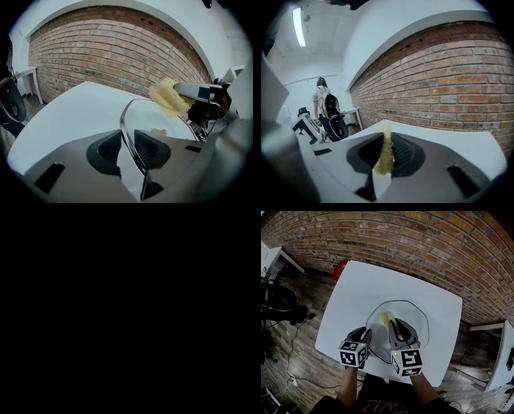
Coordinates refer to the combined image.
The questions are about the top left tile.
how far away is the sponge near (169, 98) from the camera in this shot About 12.2 cm.
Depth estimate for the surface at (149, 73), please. About 47.4 cm.
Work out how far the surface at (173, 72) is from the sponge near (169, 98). About 54.7 cm.
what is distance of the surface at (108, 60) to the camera About 41.1 cm.
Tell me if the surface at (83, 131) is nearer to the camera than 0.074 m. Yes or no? No.
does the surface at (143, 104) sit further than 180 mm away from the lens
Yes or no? Yes.
